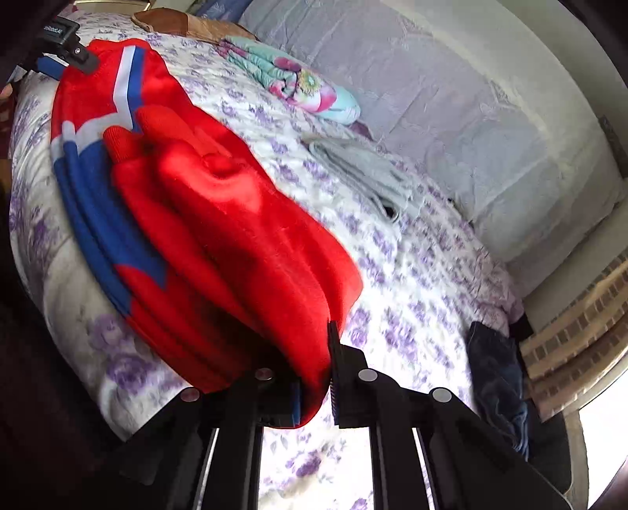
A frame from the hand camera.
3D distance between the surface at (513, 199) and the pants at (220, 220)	975 millimetres
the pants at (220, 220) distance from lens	82 millimetres
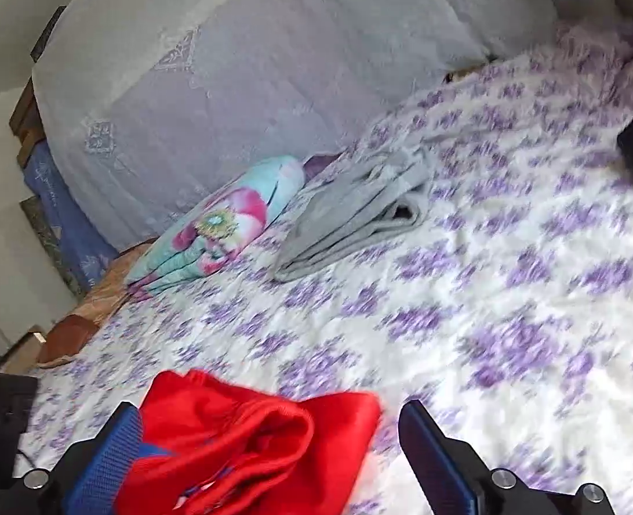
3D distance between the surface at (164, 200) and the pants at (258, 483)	1203 millimetres
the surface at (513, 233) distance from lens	313 millimetres
